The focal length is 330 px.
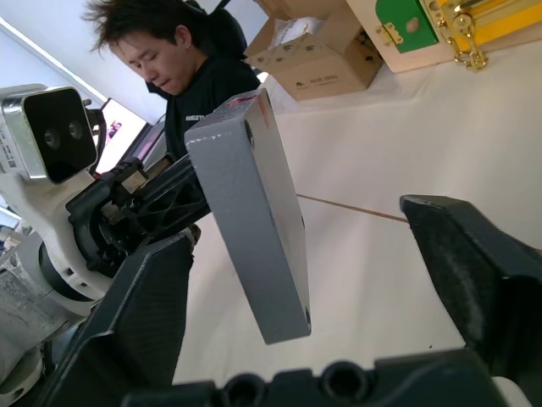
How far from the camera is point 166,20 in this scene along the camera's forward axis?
0.813m

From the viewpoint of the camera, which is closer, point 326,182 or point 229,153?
point 229,153

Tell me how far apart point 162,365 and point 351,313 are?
0.198m

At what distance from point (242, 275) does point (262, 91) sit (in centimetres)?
7.4

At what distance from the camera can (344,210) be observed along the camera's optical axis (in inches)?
12.57

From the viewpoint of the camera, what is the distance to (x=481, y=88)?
315 millimetres

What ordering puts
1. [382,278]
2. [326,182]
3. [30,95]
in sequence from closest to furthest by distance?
[30,95] → [382,278] → [326,182]

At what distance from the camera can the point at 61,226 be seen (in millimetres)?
153

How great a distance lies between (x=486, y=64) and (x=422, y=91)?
0.208ft

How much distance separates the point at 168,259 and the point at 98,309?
2.1cm

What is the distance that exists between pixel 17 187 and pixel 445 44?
37.9 centimetres

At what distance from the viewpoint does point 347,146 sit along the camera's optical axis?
0.383 meters

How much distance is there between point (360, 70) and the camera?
1.368ft

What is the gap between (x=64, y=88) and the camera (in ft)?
0.517

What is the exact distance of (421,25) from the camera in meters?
0.325

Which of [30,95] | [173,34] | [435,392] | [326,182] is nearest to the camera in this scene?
[435,392]

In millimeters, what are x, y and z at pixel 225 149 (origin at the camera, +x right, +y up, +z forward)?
(-11, 13, 84)

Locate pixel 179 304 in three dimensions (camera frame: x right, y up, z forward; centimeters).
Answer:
(-2.4, -2.7, 8.7)

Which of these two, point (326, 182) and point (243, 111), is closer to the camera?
point (243, 111)

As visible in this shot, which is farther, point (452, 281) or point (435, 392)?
point (452, 281)

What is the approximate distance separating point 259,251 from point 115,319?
0.040 metres

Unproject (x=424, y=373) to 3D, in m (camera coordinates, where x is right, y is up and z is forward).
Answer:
(0.023, -0.026, 0.049)

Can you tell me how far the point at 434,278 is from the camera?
84 mm
